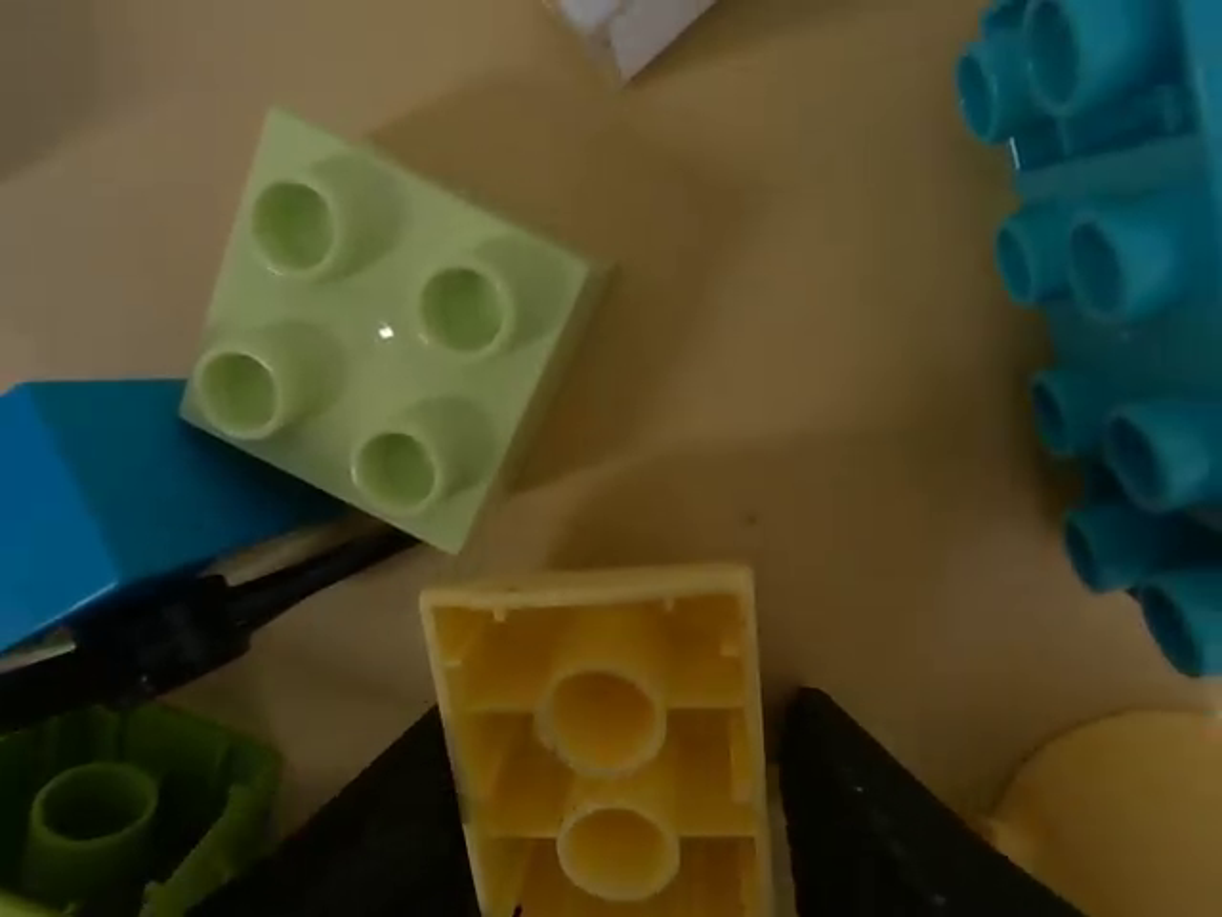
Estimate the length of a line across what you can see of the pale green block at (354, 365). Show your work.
Real size ≈ 3.1 cm
Opposite edges: (300, 475), (442, 190)
Size in pixels = √((442 - 300)² + (475 - 190)²) = 318 px
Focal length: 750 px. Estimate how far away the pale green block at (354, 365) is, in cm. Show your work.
Distance = focal length × real size / size in pixels = 750 × 3.1 / 318 = 7.3 cm
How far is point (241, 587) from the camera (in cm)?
8.2
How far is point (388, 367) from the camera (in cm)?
6.9
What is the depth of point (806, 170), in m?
0.08
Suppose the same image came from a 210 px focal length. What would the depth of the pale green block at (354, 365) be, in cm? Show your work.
Distance = focal length × real size / size in pixels = 210 × 3.1 / 318 = 2.0 cm
